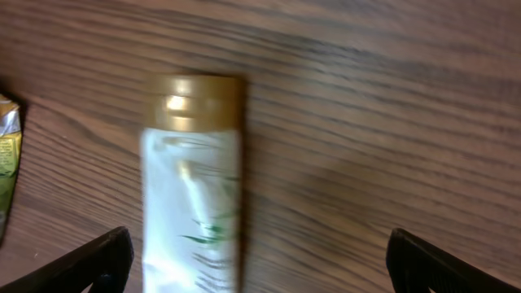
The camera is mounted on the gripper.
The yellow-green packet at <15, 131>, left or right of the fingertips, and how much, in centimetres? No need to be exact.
16 to the left
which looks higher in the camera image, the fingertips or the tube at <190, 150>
the tube at <190, 150>
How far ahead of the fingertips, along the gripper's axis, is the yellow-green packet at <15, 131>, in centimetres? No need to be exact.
9
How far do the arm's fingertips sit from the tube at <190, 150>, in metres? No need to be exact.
0.07
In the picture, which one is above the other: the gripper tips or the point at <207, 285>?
the gripper tips
